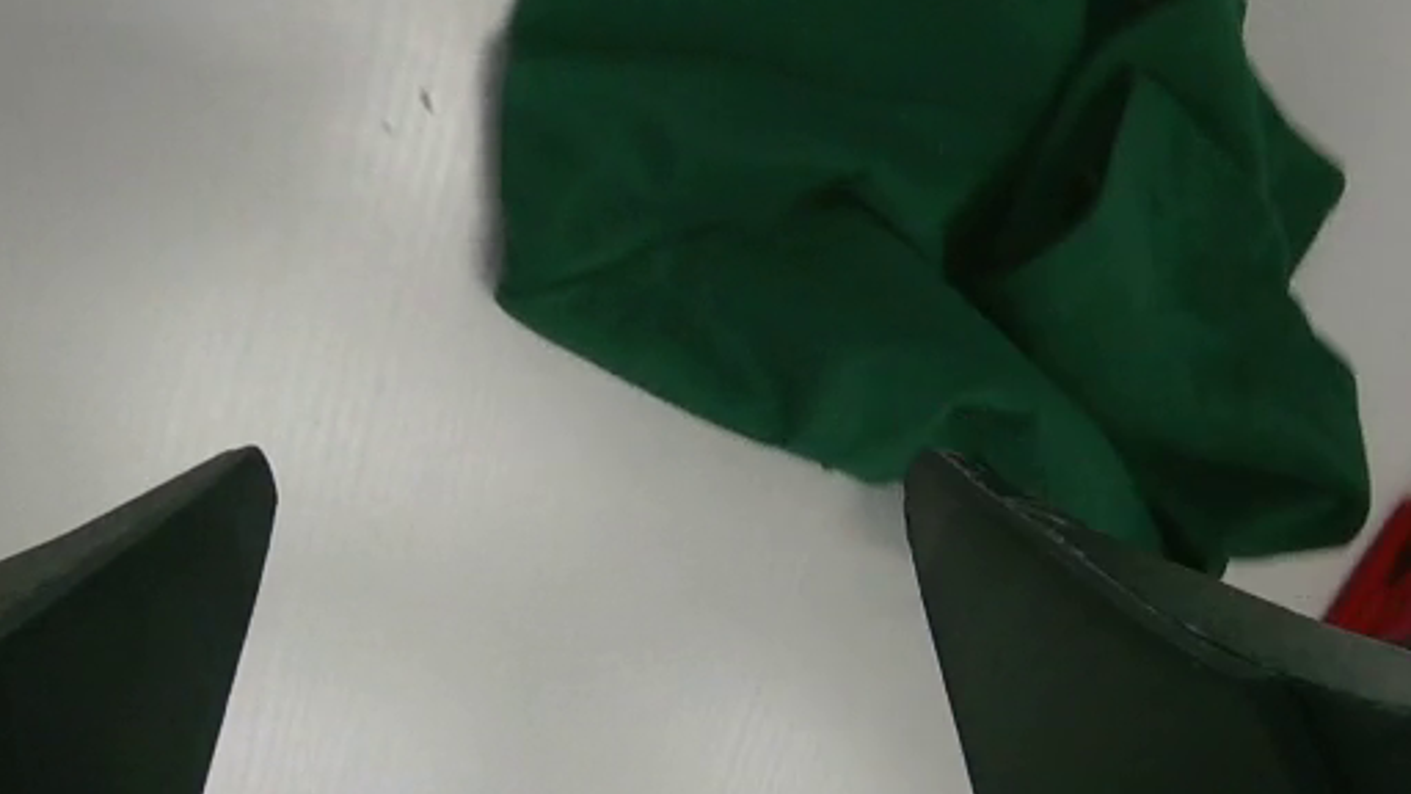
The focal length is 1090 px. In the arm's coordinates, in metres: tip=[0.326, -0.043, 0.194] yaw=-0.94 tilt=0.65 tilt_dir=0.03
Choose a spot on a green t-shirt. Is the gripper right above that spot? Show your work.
Green t-shirt: pixel (866, 169)
Where the gripper would land: (340, 205)
Gap right in the picture: about 0.156 m
Gap up in the picture: about 0.002 m
Picture right, in the arm's axes = (cos(yaw), sin(yaw)) = (cos(-0.94), sin(-0.94)) = (0.590, -0.808)
Picture up, in the arm's axes = (-sin(yaw), cos(yaw)) = (0.808, 0.590)
Move = gap right * picture right + gap up * picture up = 0.156 * (0.590, -0.808) + 0.002 * (0.808, 0.590) = (0.094, -0.125) m
Goal = tip + move = (0.326, -0.043) + (0.094, -0.125) = (0.420, -0.168) m
Length of the move = sqrt(0.094^2 + (-0.125)^2) = 0.156 m
Lined up (within 0.02 m)? 0.156 >= 0.02, so no
